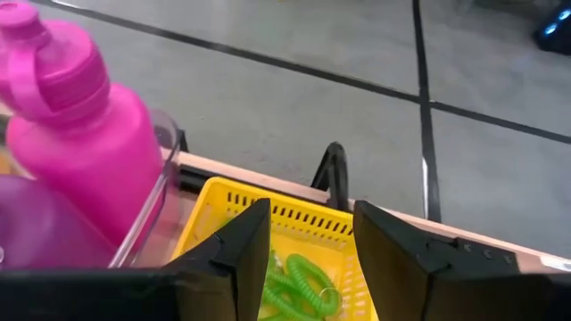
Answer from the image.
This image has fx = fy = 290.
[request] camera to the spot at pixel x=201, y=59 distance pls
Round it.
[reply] Approximately 177 cm.
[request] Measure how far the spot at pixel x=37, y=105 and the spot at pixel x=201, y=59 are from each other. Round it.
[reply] About 179 cm, straight-line.
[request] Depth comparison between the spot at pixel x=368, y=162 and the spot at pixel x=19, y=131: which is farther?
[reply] The spot at pixel x=368, y=162 is further.
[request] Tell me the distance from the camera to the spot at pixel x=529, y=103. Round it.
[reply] 204 cm, roughly.
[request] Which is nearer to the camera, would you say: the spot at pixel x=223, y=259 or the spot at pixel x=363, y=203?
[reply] The spot at pixel x=223, y=259.
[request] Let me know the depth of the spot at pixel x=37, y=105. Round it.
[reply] 13 cm, roughly.
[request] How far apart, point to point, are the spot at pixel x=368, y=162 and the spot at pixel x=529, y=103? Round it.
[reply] Looks like 147 cm.
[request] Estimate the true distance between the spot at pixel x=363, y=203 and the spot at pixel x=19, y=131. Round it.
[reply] Roughly 18 cm in a straight line.
